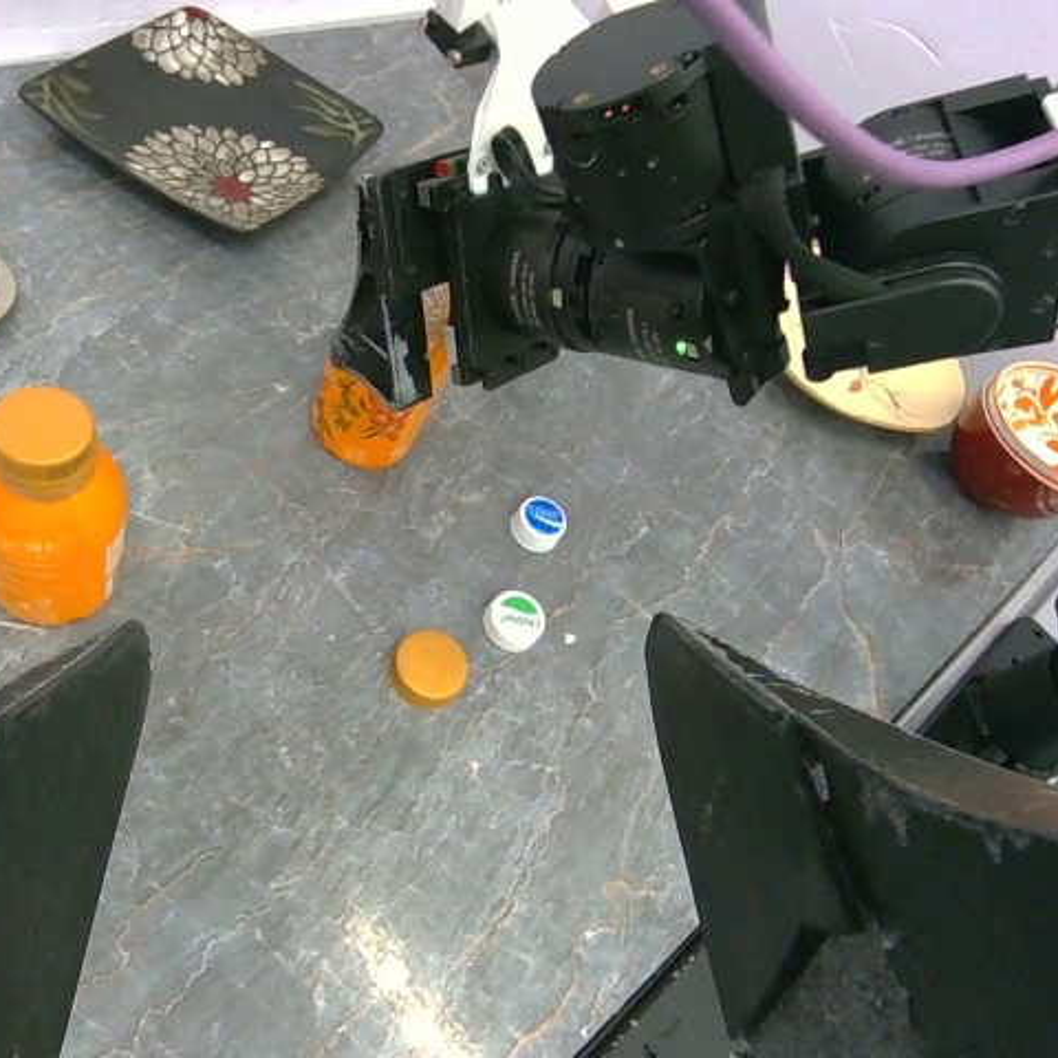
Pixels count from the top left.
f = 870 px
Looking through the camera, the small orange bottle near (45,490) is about 0.329 m away.
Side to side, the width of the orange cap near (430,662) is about 0.039 m.
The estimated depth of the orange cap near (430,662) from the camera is 0.441 m.
